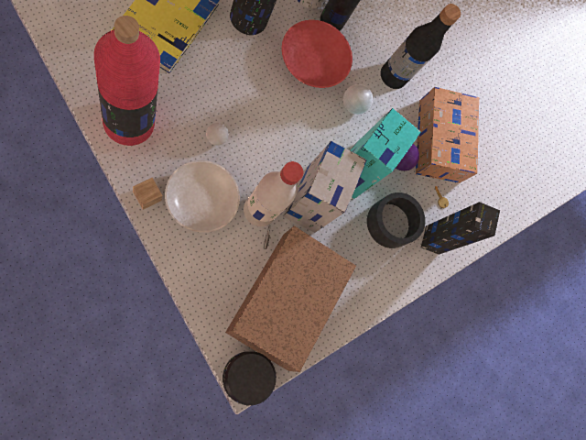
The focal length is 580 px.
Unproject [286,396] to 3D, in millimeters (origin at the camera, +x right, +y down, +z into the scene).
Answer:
(-19, 486, 1592)

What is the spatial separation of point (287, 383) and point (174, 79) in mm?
920

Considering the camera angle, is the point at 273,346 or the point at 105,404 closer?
the point at 273,346

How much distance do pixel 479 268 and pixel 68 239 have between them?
1234 millimetres

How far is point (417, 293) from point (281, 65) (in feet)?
1.662

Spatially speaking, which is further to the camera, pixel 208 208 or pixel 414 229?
pixel 414 229

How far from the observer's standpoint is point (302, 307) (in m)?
0.939

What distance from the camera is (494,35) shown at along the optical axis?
1267 millimetres

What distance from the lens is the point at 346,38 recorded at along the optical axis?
1.166m

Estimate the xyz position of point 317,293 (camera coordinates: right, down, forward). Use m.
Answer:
(0.040, 0.121, 0.951)

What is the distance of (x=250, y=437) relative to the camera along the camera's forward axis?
1544mm

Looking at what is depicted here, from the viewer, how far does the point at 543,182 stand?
1212mm

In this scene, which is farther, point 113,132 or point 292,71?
point 292,71

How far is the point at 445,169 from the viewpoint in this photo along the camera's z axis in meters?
1.092

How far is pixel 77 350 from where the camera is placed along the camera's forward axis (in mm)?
1481

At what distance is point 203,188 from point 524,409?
1.313 meters

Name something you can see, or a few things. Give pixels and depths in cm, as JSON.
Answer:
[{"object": "ball", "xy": [357, 99], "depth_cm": 108.0}, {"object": "bottle", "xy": [273, 194], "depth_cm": 87.7}, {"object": "box", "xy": [448, 136], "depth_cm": 109.9}]

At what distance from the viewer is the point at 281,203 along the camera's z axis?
0.890m
